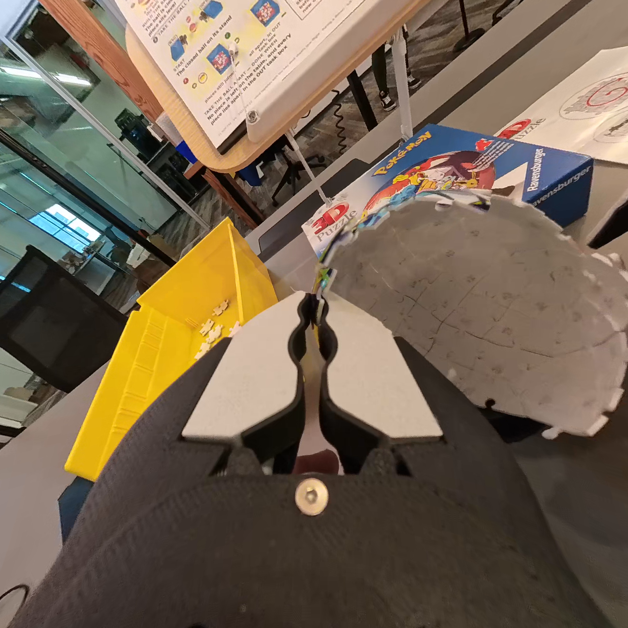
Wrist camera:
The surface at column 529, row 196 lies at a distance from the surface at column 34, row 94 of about 602.8 cm.
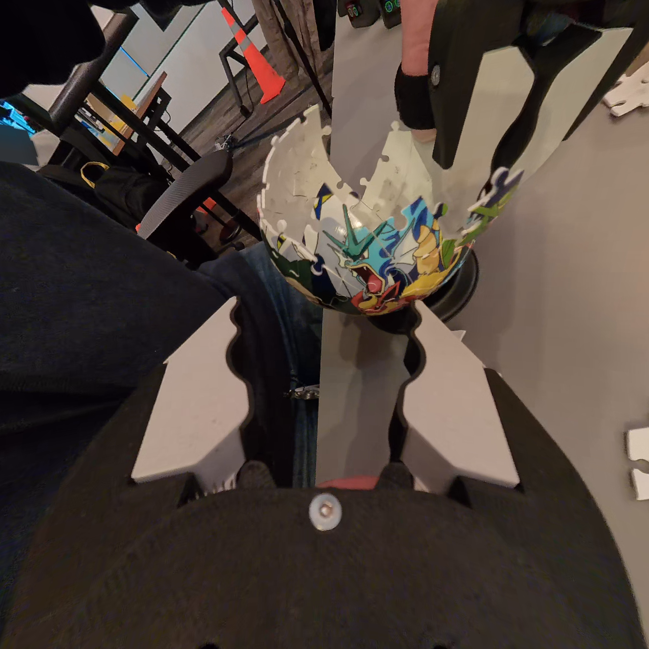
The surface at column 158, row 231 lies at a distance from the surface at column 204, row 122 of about 451.2 cm.
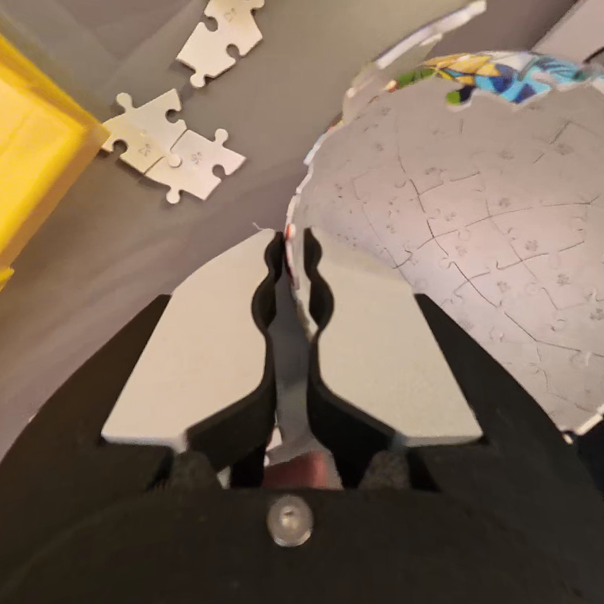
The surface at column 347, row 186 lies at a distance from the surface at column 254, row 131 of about 6.5 cm.
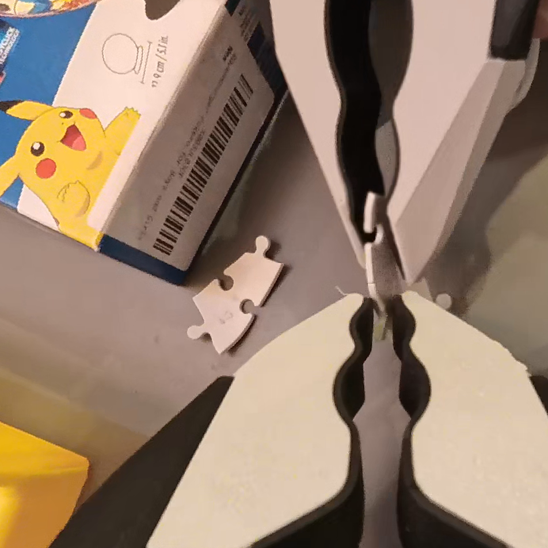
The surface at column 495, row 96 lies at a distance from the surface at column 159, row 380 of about 15.0 cm.
